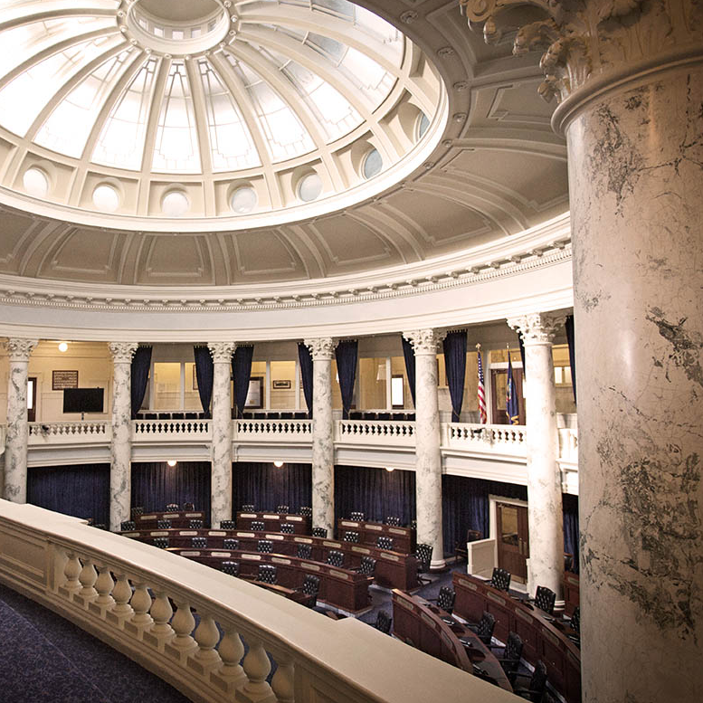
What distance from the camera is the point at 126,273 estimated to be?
16865 millimetres

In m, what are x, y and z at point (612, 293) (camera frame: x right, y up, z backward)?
(0.97, 0.21, -2.26)

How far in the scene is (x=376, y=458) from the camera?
1627cm

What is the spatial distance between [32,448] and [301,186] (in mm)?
9962

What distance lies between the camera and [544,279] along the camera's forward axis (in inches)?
477

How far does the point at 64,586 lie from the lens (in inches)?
178

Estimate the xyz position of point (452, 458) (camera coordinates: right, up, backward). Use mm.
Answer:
(2432, -2561, -14731)

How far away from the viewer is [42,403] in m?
21.2

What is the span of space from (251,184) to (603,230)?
1378 cm

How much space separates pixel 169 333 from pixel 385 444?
6.91 m

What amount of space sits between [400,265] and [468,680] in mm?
13394

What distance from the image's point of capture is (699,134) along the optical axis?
2.15m

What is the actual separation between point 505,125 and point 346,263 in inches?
302

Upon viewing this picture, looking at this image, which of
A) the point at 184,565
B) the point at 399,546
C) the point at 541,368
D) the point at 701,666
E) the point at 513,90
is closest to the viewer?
the point at 701,666

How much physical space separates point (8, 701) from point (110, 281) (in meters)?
15.1

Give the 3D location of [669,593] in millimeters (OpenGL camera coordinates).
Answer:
(1070, -814, -2061)

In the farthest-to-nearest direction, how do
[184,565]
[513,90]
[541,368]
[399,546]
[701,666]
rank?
[399,546] → [541,368] → [513,90] → [184,565] → [701,666]

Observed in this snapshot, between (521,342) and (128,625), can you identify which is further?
(521,342)

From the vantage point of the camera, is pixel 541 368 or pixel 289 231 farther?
pixel 289 231

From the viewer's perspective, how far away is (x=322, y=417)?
54.2 feet

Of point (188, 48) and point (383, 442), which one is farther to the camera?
point (383, 442)

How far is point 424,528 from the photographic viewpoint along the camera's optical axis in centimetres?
1457

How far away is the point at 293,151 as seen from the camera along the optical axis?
47.3 feet
